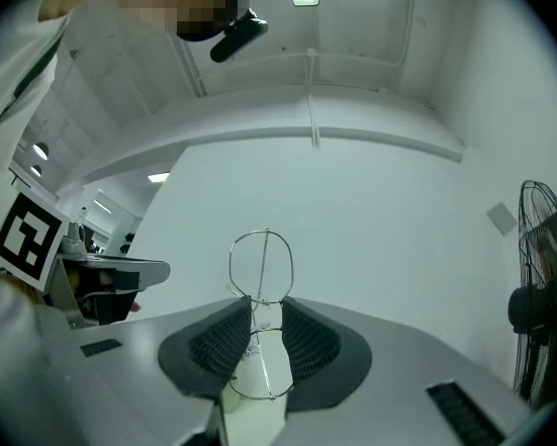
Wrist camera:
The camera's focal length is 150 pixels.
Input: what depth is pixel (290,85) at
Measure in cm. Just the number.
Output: 136.5
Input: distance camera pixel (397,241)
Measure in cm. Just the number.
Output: 55.7
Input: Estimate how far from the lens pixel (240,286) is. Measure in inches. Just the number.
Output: 21.1
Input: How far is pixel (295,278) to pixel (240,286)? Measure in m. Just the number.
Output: 0.209
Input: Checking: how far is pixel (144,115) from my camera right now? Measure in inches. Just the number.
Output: 70.1
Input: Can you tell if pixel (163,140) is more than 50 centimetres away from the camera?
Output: Yes.
